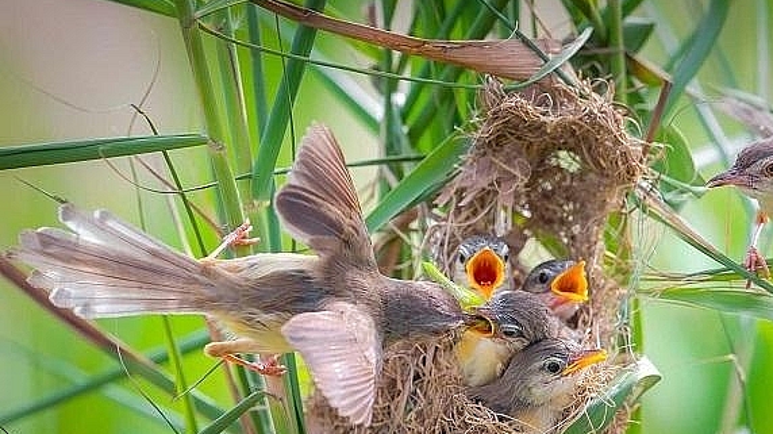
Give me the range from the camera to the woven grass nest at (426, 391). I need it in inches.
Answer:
20.9 inches.
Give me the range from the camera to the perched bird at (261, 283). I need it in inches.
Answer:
17.4 inches.
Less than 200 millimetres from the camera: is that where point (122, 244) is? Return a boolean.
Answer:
False
